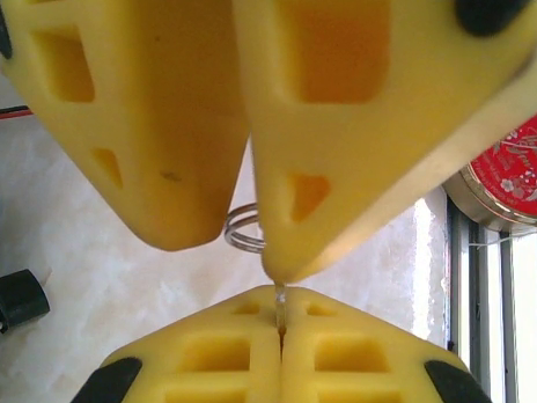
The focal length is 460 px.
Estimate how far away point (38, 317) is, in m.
0.28
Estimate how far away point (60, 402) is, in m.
0.27
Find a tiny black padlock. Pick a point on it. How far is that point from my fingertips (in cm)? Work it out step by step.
Where the fingertips would meet: at (283, 311), depth ~ 9.4 cm
Tiny black padlock: at (17, 300), depth ~ 26.9 cm
Ahead = object depth - fingertip depth = 26.9 - 9.4 = 17.5 cm
Right of the fingertips ~ -15.7 cm
Down from the fingertips ~ 5.8 cm
Total distance = sqrt(ahead**2 + right**2 + down**2) = sqrt(17.5**2 + (-15.7)**2 + 5.8**2) = 24.2 cm
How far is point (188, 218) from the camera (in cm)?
6.7
